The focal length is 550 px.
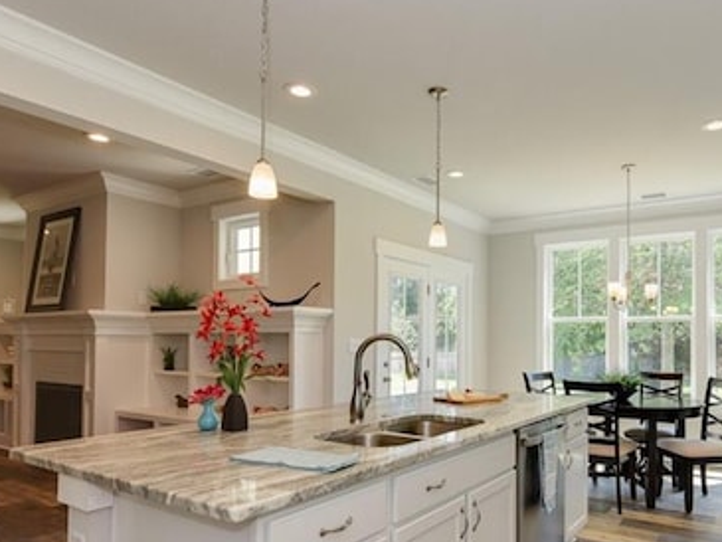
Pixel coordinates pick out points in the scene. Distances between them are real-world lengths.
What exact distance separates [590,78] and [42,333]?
5.66m

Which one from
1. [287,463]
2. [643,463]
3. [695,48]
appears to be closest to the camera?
[287,463]

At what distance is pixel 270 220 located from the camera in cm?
516

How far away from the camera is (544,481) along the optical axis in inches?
99.7

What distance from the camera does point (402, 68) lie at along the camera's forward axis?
3.10m

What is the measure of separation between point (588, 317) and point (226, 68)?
4.53 meters

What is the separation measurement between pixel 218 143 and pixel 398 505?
2.80m

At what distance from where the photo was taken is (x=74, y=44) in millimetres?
3148

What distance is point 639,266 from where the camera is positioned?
5.59 metres

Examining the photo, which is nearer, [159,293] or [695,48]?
[695,48]

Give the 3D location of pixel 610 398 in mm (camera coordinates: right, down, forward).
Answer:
(1791, 914, 3593)

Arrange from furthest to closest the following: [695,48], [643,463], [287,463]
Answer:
[643,463], [695,48], [287,463]

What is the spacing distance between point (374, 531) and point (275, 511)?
0.42m

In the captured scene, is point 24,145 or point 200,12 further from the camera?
point 24,145

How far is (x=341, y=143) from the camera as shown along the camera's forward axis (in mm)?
4308

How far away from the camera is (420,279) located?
5578 mm

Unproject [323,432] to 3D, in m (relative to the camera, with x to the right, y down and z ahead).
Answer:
(-0.14, 0.67, 2.25)

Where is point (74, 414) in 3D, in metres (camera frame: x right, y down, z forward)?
(-2.64, 1.40, 5.65)

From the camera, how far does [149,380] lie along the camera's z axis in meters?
5.75

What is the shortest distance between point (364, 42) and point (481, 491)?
221cm

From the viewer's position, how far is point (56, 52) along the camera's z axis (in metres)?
3.13

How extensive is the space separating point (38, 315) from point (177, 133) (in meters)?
3.24
